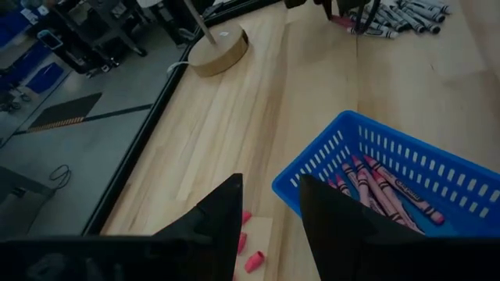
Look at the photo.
Hey, is the central blue basket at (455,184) within 0.3 m of your fingertips right now? (yes/no)
=> yes
Before approaching the grey crayon at (431,26), how far must I move horizontally and vertically to be lined up? In meters, please.
=> 0.235 m to the right and 0.088 m up, then it's aligned.
What is the depth gap between the gripper fingertips and the grey crayon at (431,26), along the approach direction only? In meters, please.
=> 0.281 m from the fingertips.
